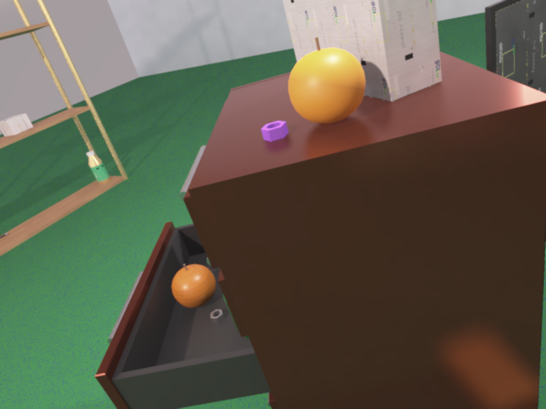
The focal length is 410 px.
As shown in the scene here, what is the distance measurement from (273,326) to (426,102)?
0.754 feet

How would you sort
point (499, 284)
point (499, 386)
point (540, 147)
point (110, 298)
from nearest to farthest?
point (540, 147)
point (499, 284)
point (499, 386)
point (110, 298)

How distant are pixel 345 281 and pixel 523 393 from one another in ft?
0.766

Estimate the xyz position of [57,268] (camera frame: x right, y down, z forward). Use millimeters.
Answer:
(-630, 187, 1205)

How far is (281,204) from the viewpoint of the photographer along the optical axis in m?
0.309

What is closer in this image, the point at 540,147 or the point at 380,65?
the point at 540,147

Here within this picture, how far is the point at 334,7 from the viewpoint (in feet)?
1.232

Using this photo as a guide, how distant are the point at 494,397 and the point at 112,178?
167.8 cm

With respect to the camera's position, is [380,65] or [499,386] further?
[499,386]

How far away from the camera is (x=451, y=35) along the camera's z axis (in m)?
2.492

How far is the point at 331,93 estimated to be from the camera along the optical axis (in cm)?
31.3

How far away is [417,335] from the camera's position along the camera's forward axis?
0.371 m

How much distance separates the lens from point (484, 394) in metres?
0.408

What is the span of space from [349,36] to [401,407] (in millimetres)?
366

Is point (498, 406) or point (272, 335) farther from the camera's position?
point (498, 406)

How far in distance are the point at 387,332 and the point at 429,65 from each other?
9.33 inches

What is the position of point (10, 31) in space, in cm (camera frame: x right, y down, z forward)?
(-87.6, -57.8, 137.4)

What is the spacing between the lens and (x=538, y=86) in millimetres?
613

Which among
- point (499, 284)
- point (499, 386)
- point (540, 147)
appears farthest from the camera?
point (499, 386)

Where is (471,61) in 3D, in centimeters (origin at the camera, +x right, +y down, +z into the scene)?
(92.0, -66.5, 190.5)

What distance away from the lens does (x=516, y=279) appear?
34.1cm

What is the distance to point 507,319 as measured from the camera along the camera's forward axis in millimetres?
362

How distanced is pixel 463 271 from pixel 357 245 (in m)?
0.092
